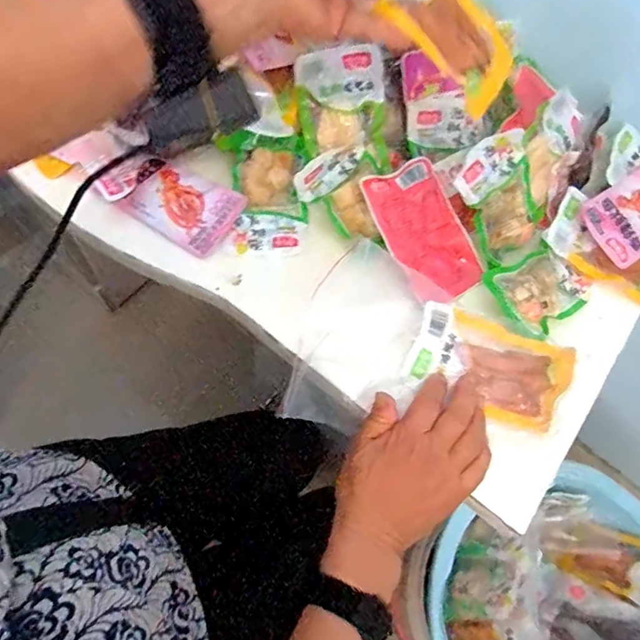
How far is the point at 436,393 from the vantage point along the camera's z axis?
38.9 cm

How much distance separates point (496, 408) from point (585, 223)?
21.6cm

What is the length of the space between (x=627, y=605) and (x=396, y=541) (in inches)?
17.26

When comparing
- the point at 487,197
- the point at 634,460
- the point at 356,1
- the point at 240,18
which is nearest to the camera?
the point at 240,18

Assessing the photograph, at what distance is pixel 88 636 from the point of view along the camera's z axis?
314mm

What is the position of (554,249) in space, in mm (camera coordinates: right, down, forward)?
(228, -69, 468)

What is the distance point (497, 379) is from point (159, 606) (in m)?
0.329

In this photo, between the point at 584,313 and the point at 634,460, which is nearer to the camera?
the point at 584,313

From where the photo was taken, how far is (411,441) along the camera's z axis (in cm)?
36.7

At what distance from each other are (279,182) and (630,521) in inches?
25.23

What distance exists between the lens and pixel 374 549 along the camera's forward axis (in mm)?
352

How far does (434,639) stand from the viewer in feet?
1.863

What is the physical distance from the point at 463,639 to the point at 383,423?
42.3 centimetres

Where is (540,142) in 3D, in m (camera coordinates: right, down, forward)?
(0.212, -0.171, 0.462)

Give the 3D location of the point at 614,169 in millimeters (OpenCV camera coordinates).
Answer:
(305, -156, 498)

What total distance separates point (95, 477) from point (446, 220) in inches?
16.33

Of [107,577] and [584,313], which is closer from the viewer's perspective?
[107,577]

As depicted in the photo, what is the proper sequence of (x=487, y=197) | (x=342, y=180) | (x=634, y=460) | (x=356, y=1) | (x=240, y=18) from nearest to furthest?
(x=240, y=18), (x=356, y=1), (x=487, y=197), (x=342, y=180), (x=634, y=460)

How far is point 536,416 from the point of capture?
396 millimetres

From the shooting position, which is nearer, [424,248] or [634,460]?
[424,248]

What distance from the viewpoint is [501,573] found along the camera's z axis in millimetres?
587

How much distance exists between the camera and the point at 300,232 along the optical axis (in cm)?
46.8

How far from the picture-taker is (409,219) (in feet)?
1.489
